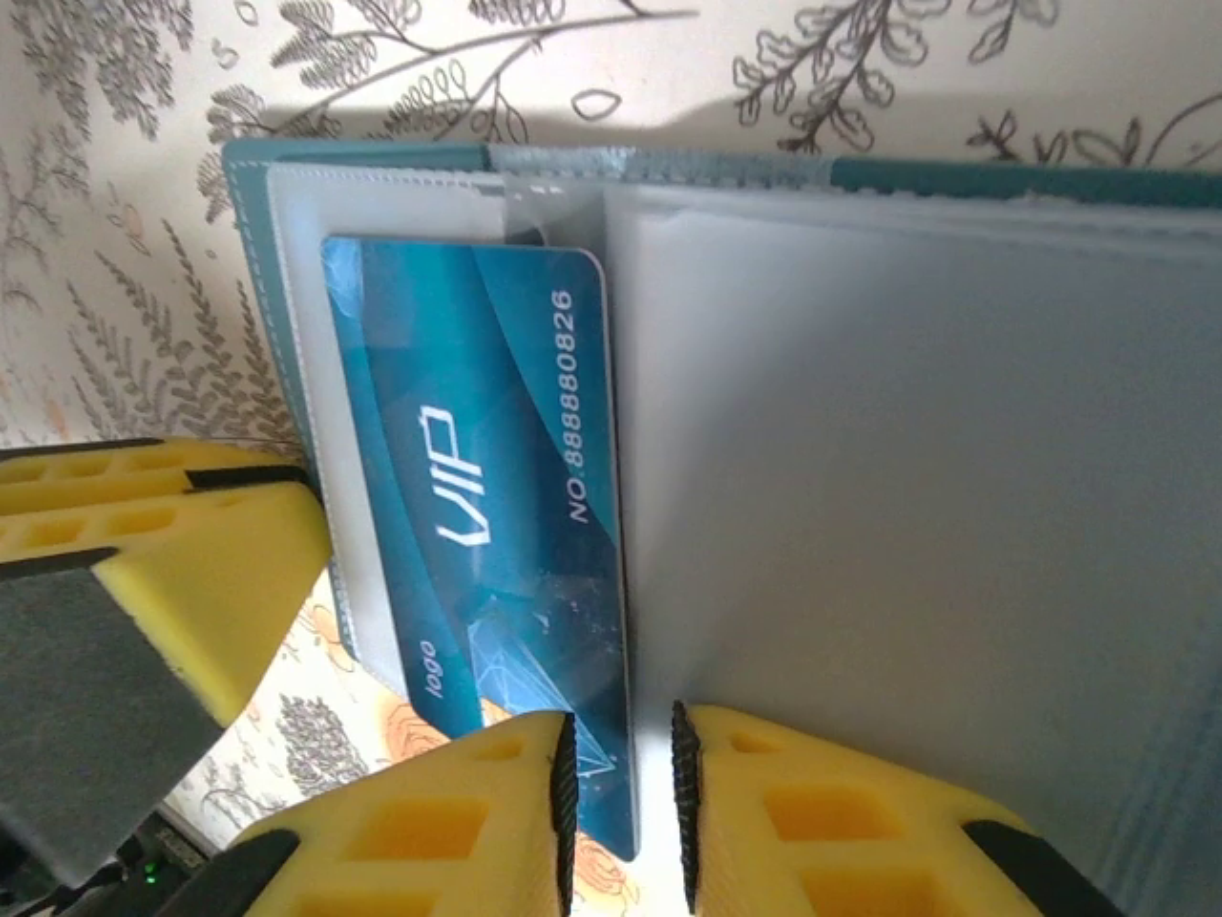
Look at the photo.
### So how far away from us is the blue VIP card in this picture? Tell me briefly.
9.2 cm.

